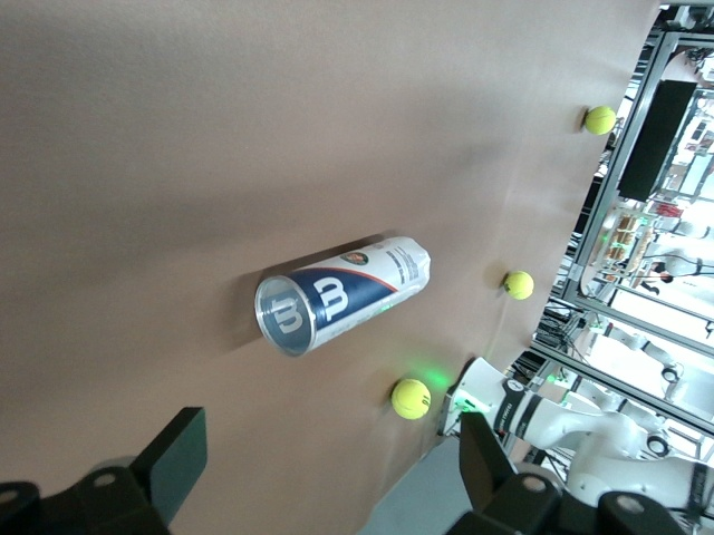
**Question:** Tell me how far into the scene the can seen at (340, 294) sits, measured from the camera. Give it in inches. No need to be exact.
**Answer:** 16 in

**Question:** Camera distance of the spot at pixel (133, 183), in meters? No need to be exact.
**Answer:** 0.28 m

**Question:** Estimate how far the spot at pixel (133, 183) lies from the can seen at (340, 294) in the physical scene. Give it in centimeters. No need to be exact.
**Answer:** 19 cm

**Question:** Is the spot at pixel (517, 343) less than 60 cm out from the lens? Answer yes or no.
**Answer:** no

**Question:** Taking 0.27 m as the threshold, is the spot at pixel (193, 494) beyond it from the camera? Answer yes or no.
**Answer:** yes

